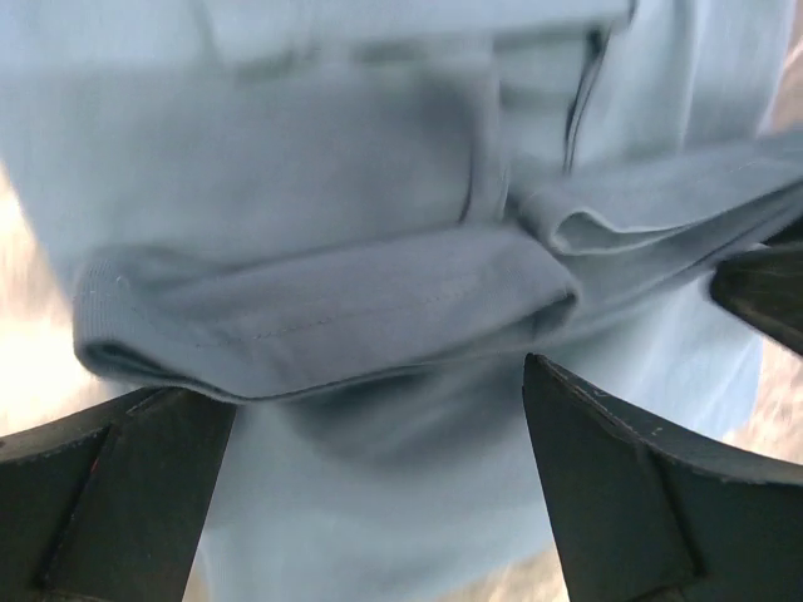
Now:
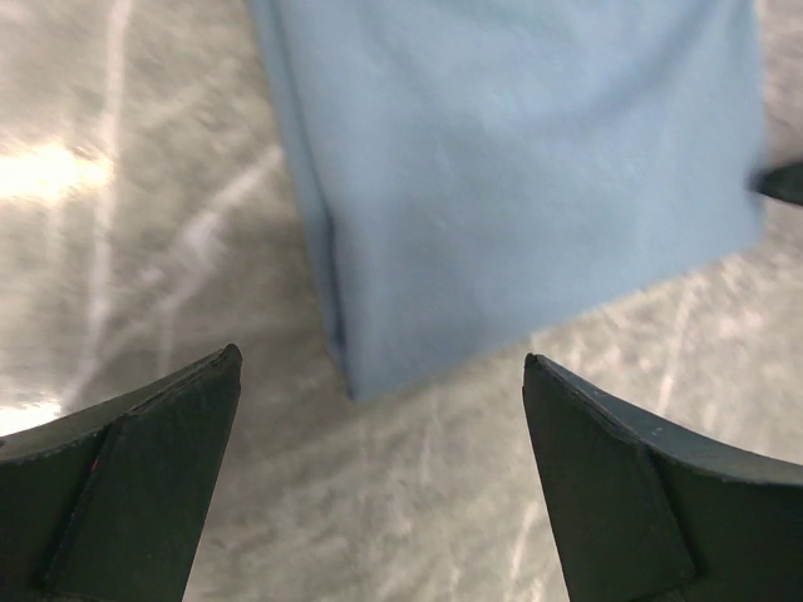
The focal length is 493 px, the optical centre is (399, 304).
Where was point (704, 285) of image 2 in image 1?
hidden
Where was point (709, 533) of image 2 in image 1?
on the gripper
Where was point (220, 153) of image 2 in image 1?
hidden
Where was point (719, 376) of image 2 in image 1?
hidden
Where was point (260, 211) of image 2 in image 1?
hidden
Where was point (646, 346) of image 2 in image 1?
hidden
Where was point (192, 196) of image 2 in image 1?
hidden
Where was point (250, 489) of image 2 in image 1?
out of view
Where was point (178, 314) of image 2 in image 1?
hidden
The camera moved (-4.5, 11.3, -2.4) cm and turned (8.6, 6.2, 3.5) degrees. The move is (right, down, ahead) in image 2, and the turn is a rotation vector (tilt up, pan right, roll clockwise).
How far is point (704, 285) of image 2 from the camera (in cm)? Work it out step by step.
In image 1: hidden, so can't triangulate
Depth by eye: about 28.3 cm
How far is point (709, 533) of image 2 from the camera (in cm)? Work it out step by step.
In image 1: it moves with the camera, so can't triangulate
Depth by eye: about 6.0 cm
